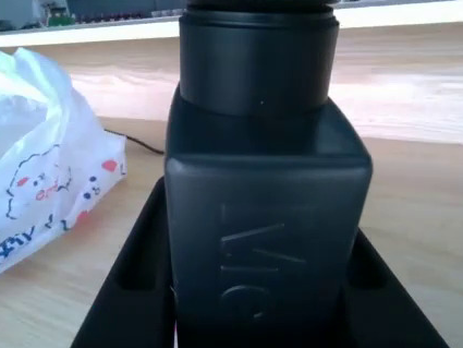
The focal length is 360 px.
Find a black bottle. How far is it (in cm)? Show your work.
Position in the image: (269, 162)
Edge pixels: (166, 185), (368, 185)
Size in pixels = 368 − 166 = 202 px
Actual size ≈ 3.5 cm
Distance = focal length × actual size / size in pixels = 360 × 3.5 / 202 = 6.2 cm
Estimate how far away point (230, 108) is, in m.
0.07
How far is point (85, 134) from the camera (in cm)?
35.8
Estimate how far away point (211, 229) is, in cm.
6.5
